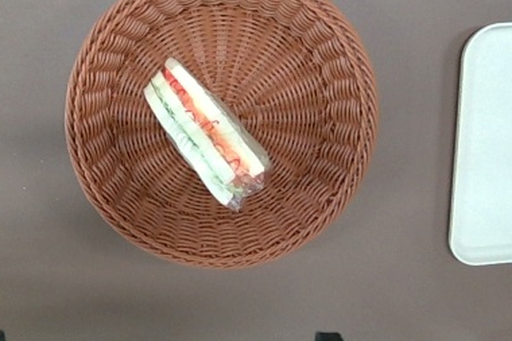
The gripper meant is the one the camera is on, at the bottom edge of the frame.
Question: Which direction along each gripper axis, and how far, to get the fingertips on the round reddish-brown wicker basket at <307, 45>?
A. 4.6 inches right, 4.6 inches up, 14.6 inches forward
B. 4.6 inches right, 4.6 inches down, 14.6 inches forward
C. 4.6 inches left, 4.6 inches up, 14.6 inches forward
D. 4.6 inches left, 4.6 inches down, 14.6 inches forward
Answer: A

Question: Compute the x-y correction (gripper frame, no approach) needed to point the gripper at the sandwich at <206, 132>.
A. 0.7 inches right, 1.5 inches up
B. 0.7 inches right, 1.5 inches down
Answer: A

Question: By how much should the gripper move forward to bring its tips level with the sandwich at <206, 132>?
A. 6.0 inches
B. 11.9 inches
Answer: B

